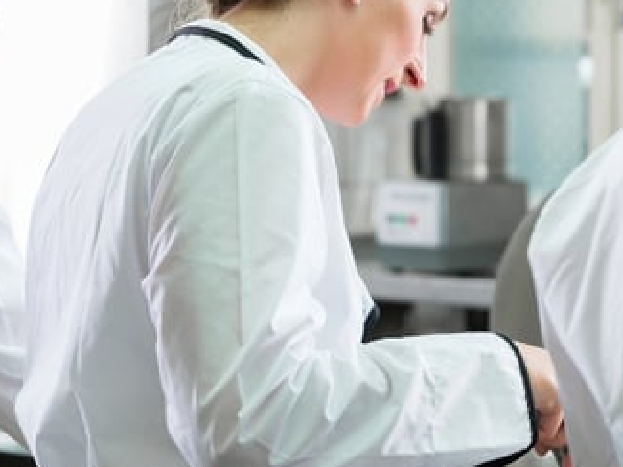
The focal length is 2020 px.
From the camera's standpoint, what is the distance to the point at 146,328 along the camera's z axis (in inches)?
62.6

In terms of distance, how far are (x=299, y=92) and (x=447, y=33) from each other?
13.2 ft

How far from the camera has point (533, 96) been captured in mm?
5510

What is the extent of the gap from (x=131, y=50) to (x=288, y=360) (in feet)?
5.69

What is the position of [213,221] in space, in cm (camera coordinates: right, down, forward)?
(-7, -1, 150)

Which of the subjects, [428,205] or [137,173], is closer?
[137,173]

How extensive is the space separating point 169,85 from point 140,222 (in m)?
0.11

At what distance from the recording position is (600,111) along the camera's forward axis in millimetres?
5395

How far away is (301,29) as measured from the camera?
1.68 m

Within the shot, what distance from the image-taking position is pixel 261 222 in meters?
1.50

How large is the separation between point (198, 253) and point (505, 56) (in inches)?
162

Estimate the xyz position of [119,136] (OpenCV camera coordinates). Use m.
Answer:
(-0.15, -0.08, 1.60)

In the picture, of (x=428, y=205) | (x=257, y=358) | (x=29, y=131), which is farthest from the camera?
(x=428, y=205)

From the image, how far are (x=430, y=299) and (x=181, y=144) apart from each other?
9.84 ft

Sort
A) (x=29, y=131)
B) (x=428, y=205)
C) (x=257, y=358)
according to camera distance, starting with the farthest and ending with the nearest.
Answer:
(x=428, y=205) > (x=29, y=131) > (x=257, y=358)

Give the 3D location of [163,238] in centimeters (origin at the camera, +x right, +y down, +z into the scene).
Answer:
(-11, 0, 152)

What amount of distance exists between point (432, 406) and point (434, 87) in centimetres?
417

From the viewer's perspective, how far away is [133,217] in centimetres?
157

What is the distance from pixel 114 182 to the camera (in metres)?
1.59

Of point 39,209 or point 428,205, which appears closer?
point 39,209

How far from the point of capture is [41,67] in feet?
10.1

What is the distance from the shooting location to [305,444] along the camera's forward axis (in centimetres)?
151
